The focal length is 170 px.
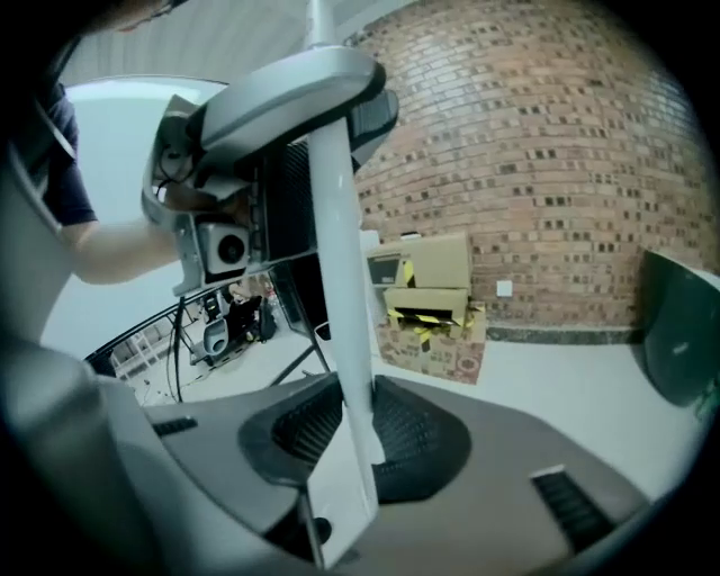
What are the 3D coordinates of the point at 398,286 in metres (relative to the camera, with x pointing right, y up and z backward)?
(0.208, -0.002, -0.873)

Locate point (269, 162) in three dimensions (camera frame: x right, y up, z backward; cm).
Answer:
(-6.3, 8.6, -9.6)

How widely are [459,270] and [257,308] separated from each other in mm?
2189

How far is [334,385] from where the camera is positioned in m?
0.095

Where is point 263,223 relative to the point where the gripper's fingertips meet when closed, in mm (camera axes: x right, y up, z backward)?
(-62, 98, -4)

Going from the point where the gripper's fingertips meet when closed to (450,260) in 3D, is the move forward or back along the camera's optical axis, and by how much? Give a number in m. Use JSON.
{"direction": "forward", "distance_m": 0.564}

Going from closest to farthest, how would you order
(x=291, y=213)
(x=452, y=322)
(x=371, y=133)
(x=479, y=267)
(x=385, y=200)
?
1. (x=371, y=133)
2. (x=291, y=213)
3. (x=452, y=322)
4. (x=479, y=267)
5. (x=385, y=200)

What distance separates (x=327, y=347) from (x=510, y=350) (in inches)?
47.62

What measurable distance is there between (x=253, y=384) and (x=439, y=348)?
134.0 cm

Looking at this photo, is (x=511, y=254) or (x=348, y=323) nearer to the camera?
(x=348, y=323)

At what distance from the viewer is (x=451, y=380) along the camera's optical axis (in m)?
0.800

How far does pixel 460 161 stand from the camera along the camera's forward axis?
709 millimetres

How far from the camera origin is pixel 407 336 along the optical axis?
0.869 metres

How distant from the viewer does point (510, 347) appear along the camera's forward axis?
0.846 m

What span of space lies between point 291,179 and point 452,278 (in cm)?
74.4

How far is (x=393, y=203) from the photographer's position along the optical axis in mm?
1029

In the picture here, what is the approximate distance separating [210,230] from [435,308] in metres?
0.778

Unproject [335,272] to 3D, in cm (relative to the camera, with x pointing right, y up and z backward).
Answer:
(-1.1, 0.6, -7.9)

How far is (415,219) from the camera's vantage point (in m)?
0.993

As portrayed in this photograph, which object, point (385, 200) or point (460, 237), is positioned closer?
point (460, 237)

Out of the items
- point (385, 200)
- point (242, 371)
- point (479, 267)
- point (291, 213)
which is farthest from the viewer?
point (242, 371)

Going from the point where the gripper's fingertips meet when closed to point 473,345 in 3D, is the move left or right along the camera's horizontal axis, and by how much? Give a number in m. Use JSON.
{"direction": "right", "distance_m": 0.525}

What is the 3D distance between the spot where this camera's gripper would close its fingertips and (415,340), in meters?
0.835

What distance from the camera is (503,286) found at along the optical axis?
824mm

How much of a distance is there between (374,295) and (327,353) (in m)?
0.605

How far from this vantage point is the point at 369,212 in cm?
115.0
